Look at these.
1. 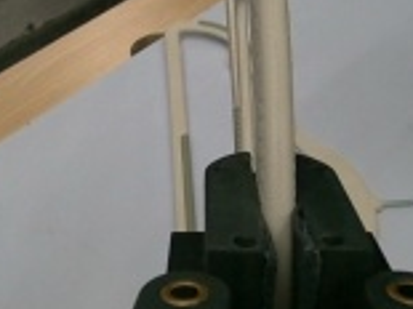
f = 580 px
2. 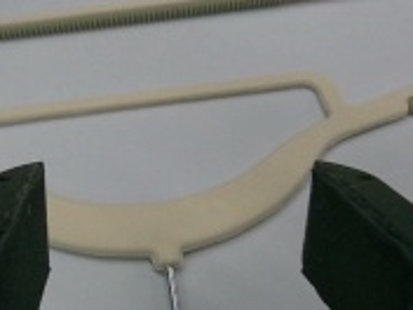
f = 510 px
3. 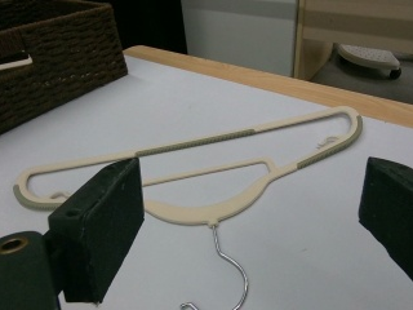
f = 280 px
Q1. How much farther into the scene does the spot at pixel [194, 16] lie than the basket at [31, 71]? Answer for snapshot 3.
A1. 1276 mm.

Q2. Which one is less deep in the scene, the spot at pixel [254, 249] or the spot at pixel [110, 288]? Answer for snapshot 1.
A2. The spot at pixel [254, 249].

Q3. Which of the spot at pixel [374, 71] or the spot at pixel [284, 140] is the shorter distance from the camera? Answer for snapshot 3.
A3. The spot at pixel [284, 140].

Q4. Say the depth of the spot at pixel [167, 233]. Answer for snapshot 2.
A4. 164 mm.

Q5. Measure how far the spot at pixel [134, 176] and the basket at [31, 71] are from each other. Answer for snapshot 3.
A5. 409 mm.

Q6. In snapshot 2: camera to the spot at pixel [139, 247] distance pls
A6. 160 mm.

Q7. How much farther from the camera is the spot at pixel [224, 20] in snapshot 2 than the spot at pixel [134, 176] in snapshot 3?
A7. 143 mm.

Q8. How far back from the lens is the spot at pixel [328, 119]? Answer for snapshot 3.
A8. 352 mm.

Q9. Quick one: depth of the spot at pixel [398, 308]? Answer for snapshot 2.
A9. 79 mm.

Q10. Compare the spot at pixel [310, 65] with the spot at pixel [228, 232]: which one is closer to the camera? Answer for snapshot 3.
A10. The spot at pixel [228, 232].

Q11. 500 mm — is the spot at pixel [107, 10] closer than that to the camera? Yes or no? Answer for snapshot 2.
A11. Yes.

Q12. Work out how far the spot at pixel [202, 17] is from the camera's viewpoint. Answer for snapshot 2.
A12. 237 mm.

